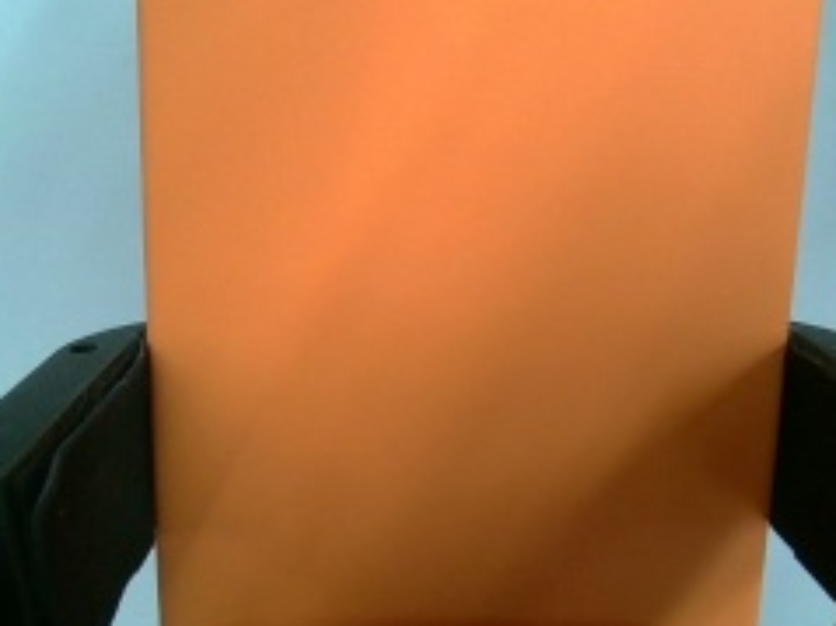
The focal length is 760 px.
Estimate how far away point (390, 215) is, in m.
0.079
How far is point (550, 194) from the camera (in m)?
0.079
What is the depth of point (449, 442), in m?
0.083
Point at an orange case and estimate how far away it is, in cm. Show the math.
Location: (477, 134)
Opposite edges: (155, 367), (778, 367)
Span in pixels = 778 - 155 = 623 px
Actual span ~ 6.7 cm
Distance from the camera = focal length * actual span / span in pixels = 760 * 6.7 / 623 = 8.2 cm
